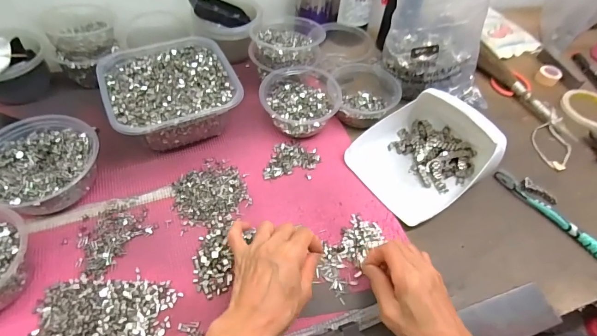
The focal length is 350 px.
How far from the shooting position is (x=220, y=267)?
0.40 metres

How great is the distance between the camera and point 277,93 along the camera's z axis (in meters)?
0.54

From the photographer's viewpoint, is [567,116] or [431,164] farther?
[567,116]

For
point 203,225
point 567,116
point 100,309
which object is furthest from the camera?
point 567,116

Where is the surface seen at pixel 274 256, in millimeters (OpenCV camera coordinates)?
(-22, 83, 329)

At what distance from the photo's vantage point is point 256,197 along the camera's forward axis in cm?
46.5

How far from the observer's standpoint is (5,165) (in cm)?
42.1

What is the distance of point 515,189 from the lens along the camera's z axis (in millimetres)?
506

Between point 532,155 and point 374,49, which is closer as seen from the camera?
point 532,155

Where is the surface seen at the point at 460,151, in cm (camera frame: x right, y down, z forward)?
(23.9, -2.5, 51.7)

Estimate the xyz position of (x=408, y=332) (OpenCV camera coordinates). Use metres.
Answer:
(0.102, 0.151, 0.321)

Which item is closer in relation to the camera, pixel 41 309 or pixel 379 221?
pixel 41 309

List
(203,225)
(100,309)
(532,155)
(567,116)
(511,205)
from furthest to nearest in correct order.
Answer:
1. (567,116)
2. (532,155)
3. (511,205)
4. (203,225)
5. (100,309)

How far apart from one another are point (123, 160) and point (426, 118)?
459 millimetres

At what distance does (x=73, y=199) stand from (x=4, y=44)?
25.8 cm

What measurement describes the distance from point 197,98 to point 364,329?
0.37 m

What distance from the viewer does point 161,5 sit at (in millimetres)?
592

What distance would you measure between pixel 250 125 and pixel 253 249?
251 mm

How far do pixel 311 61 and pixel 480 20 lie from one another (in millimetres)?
264

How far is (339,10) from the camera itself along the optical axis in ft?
2.15

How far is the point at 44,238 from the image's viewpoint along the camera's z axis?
1.337 ft

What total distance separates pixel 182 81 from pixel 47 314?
0.33 meters

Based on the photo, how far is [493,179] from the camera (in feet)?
1.70
